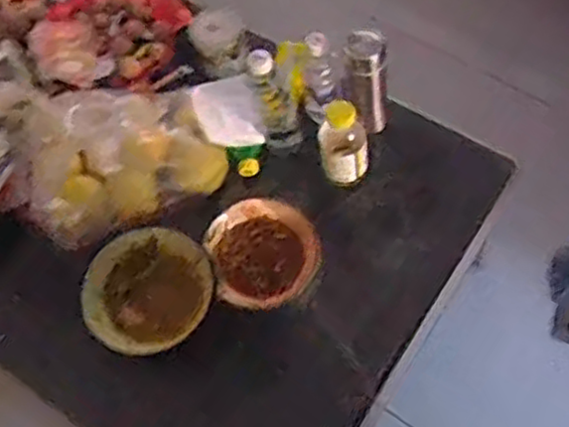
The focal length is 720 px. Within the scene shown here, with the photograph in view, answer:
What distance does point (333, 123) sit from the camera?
1.00 metres

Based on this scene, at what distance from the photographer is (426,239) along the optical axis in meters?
1.08

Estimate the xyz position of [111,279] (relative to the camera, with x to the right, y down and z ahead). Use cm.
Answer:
(-24.4, 9.4, 103.0)

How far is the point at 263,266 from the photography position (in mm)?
1064

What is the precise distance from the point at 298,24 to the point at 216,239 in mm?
1506

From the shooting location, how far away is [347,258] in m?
1.11

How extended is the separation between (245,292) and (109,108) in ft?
1.05

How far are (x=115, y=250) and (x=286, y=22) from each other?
5.170 feet

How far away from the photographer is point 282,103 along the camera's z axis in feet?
3.45

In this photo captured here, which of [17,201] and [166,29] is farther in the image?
[166,29]

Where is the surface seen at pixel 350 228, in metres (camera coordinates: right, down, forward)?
(0.102, 0.024, 1.112)

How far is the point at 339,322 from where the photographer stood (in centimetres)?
106.4

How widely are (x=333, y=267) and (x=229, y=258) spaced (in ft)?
0.56

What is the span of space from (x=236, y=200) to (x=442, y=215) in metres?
0.32

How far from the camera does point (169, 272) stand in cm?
103.6

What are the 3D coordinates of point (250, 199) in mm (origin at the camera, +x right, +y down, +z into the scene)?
(-51, -22, 1087)

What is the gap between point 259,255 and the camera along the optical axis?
1067 mm

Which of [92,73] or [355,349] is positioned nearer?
[355,349]

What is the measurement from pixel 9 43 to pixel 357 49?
1.909 ft

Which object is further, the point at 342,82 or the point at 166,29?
the point at 166,29

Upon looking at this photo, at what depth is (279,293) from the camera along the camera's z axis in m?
1.05
